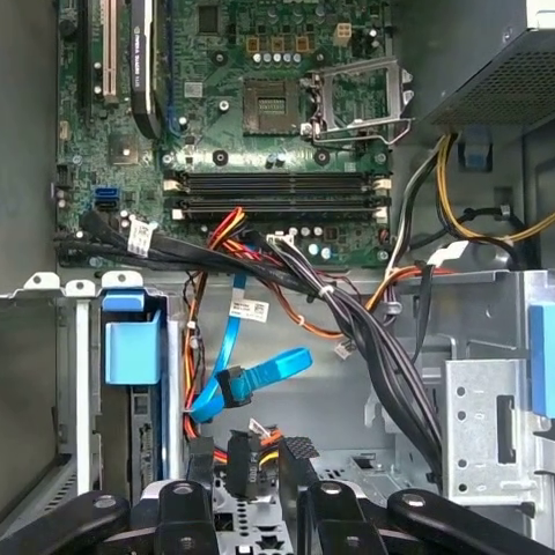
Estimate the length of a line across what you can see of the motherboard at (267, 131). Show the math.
Physical size ≈ 23.6 cm
Endpoints: (58, 130), (387, 133)
Size in pixels = √((387 - 58)² + (133 - 130)²) = 329 px
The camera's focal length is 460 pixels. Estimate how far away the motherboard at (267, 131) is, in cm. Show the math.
Distance = focal length × physical size / size in pixels = 460 × 23.6 / 329 = 33.0 cm
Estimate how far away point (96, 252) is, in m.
0.28
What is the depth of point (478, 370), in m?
0.19
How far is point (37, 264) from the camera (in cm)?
29.7
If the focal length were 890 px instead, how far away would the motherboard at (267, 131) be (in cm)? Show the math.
Distance = focal length × physical size / size in pixels = 890 × 23.6 / 329 = 63.8 cm
